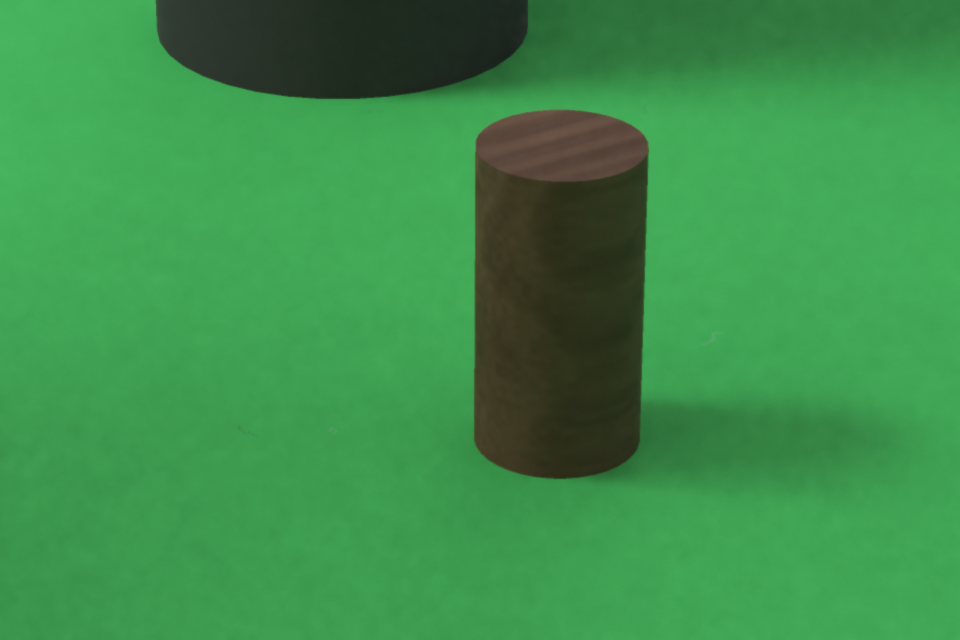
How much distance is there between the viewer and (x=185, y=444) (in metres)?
0.623

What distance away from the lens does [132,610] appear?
0.573 m

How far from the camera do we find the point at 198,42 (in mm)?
772

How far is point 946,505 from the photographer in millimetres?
605

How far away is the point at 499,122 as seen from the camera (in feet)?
1.992

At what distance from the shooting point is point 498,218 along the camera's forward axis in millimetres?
594

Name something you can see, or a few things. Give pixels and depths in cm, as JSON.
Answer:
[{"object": "cylinder", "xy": [559, 292], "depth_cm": 59.5}]

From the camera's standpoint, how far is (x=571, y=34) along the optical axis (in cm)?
79.8

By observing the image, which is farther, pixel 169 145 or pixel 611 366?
pixel 169 145

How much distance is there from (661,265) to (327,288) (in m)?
0.069

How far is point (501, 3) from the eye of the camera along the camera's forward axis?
77.5 centimetres

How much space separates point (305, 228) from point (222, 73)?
79mm

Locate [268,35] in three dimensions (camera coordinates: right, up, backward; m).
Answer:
(-0.048, 0.064, -0.759)

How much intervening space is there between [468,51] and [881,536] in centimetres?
21.4

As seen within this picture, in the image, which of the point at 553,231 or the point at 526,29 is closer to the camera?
the point at 553,231

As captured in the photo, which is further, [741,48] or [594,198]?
[741,48]

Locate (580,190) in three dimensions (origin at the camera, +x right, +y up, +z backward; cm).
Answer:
(1.7, 2.2, -58.6)

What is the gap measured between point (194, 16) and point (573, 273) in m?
0.203
